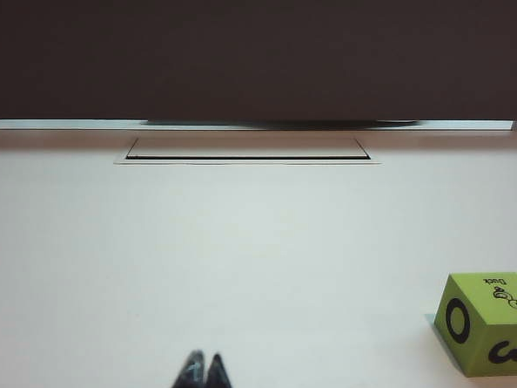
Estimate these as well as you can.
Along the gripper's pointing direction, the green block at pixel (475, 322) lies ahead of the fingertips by 130 millimeters.
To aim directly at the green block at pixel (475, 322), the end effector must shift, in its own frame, down.
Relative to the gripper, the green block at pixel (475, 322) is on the right.
